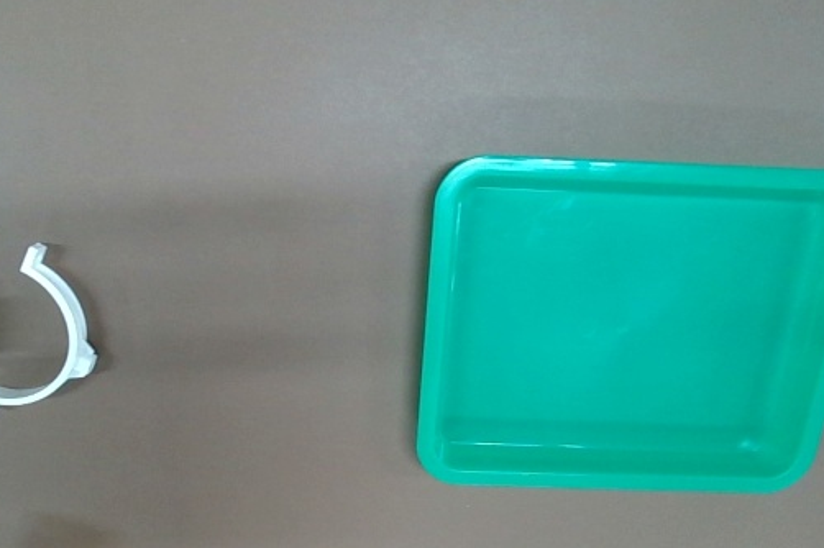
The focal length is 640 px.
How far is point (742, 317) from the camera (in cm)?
51.4
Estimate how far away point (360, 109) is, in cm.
46.7
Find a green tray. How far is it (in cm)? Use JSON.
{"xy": [640, 322], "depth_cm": 51.5}
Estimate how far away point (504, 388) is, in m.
0.532
